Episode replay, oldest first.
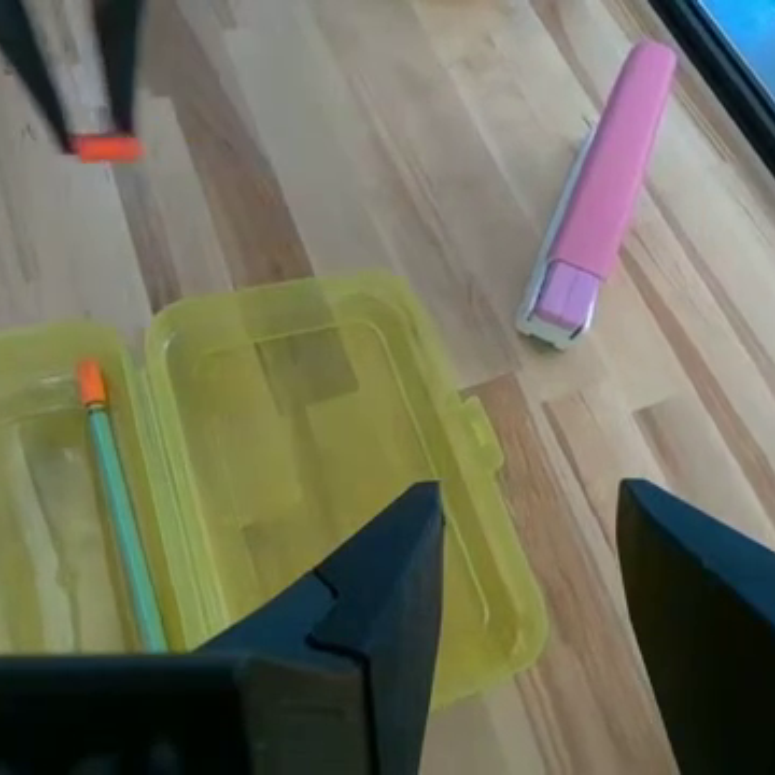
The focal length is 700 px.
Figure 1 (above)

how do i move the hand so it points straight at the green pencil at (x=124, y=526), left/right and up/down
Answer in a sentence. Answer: Shift it 173 mm left and 116 mm down.
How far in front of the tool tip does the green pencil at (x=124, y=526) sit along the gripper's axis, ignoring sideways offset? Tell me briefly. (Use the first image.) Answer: Estimated 183 mm.
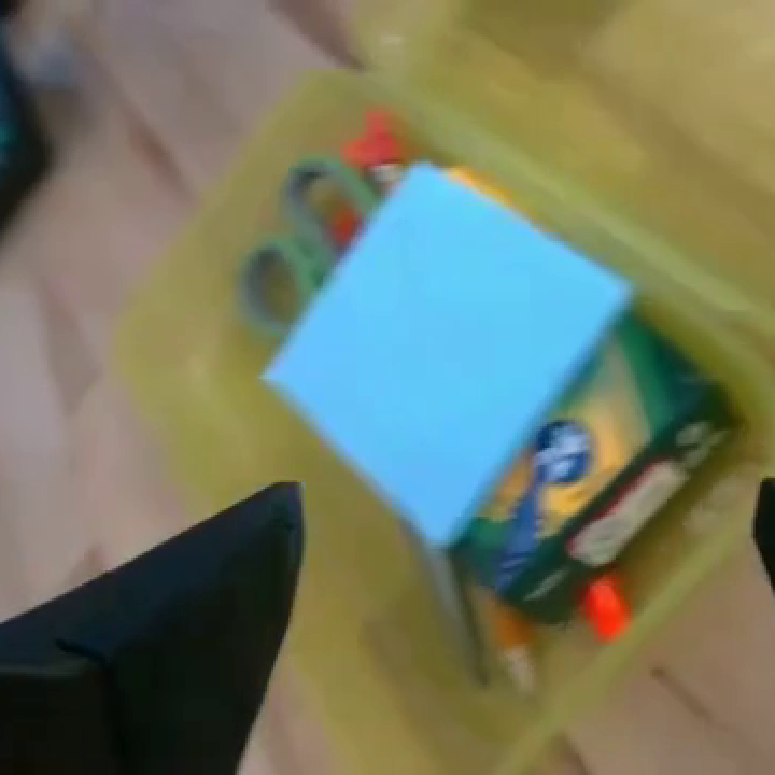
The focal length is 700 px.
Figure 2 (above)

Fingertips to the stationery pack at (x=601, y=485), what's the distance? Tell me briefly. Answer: Looks like 56 mm.
